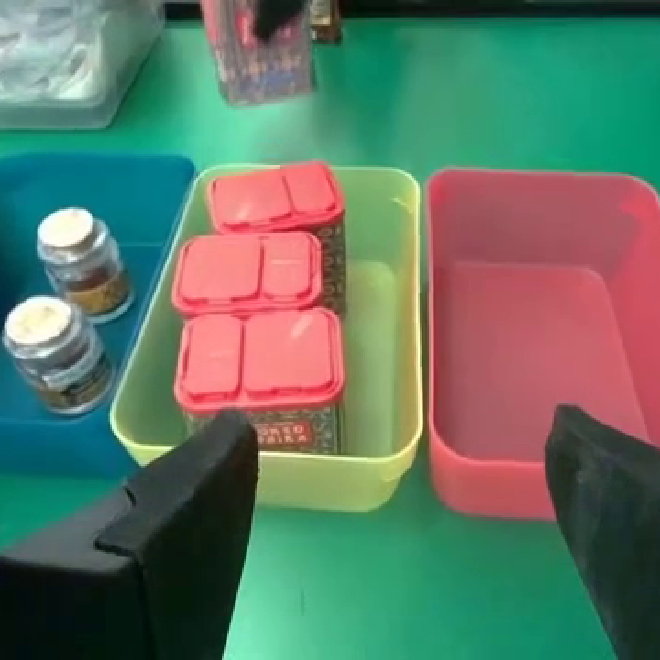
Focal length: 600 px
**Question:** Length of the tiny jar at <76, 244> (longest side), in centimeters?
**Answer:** 6.7 cm.

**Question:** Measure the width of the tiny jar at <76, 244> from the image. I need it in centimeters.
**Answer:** 4.1 cm.

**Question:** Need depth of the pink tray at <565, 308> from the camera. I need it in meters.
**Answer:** 0.362 m.

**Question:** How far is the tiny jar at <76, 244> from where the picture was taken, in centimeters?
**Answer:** 31.5 cm.

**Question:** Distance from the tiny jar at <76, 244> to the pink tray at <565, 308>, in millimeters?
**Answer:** 283 mm.

